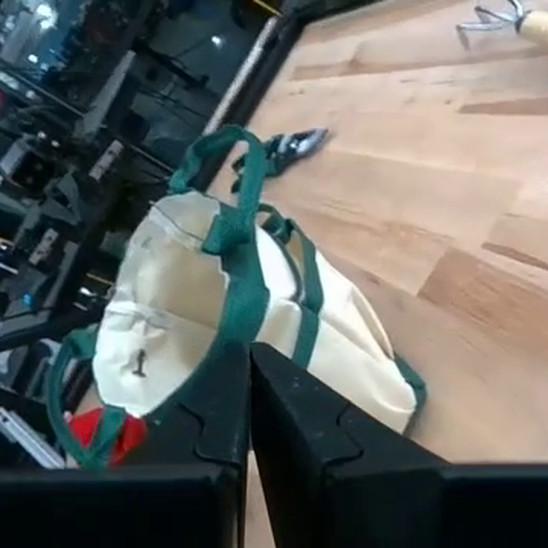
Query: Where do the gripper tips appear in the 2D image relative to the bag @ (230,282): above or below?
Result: below
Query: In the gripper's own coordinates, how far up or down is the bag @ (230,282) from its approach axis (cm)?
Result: down by 2.8
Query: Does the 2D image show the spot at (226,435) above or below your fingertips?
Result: below
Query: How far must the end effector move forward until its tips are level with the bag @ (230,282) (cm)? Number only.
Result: 11.6
